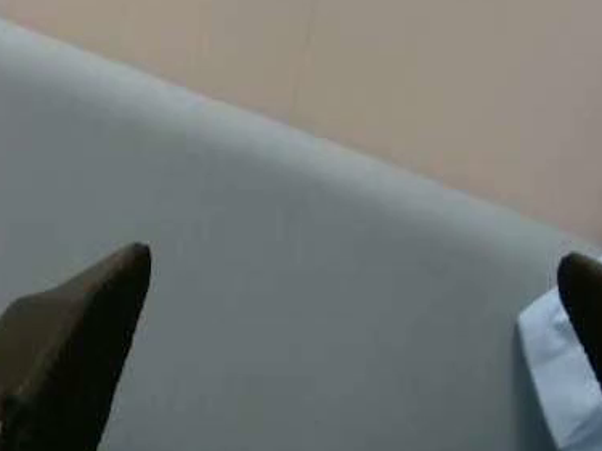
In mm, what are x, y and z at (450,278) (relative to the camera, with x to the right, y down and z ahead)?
(106, 28, 367)

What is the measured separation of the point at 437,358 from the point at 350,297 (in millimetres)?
75

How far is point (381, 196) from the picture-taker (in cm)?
35.7

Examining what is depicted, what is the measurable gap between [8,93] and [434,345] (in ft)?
1.032

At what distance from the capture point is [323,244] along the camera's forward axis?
359 mm

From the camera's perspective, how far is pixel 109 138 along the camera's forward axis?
1.132ft

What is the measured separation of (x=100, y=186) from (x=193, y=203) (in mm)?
62

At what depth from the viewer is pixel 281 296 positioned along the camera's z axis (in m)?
0.364

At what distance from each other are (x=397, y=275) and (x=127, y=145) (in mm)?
193

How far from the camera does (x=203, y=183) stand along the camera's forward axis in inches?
13.78

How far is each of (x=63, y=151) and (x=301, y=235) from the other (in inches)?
6.36

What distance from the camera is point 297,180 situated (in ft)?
1.156

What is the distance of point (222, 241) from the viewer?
1.170 ft

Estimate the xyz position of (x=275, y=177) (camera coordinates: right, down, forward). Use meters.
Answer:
(-0.017, -0.024, 0.351)

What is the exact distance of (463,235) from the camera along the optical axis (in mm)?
362

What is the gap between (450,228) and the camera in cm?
36.1

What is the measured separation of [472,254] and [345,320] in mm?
96

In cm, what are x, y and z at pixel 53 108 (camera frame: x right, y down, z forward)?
(-15.9, -5.6, 34.2)
